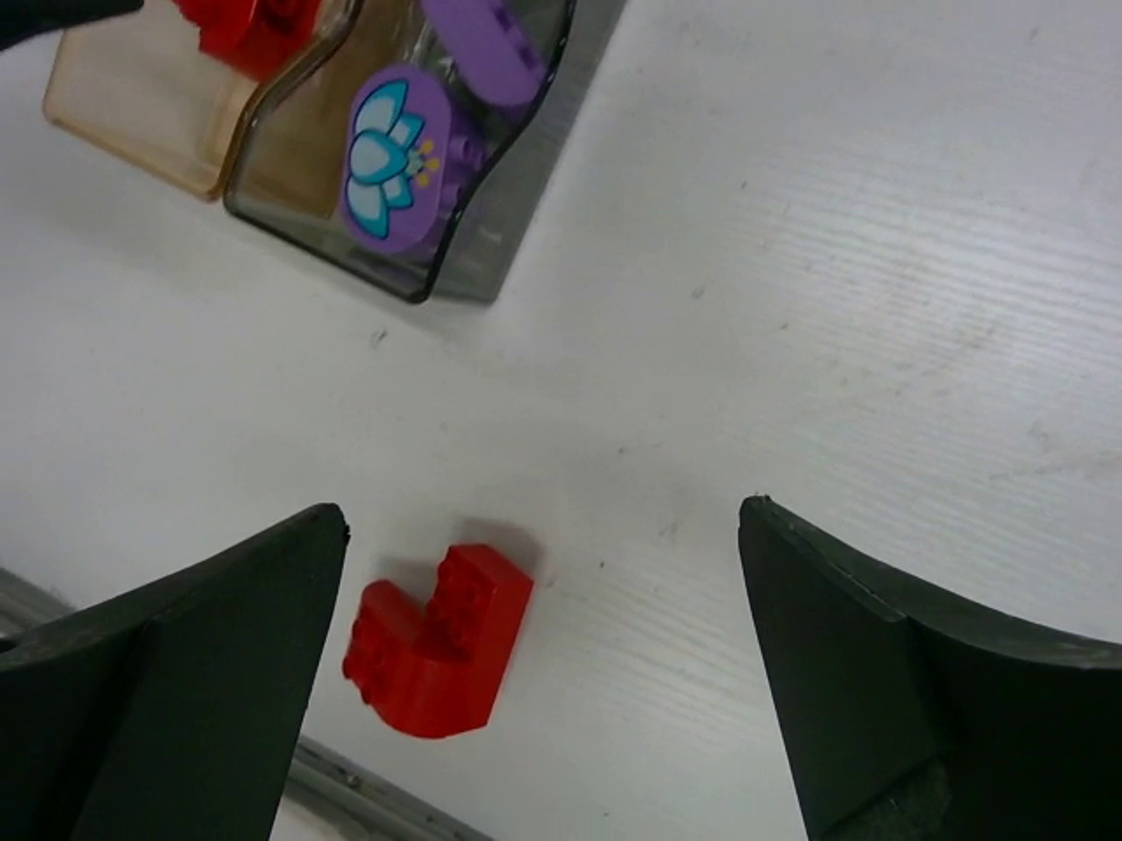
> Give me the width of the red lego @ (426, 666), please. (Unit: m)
about 0.060 metres
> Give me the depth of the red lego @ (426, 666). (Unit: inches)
about 9.6 inches
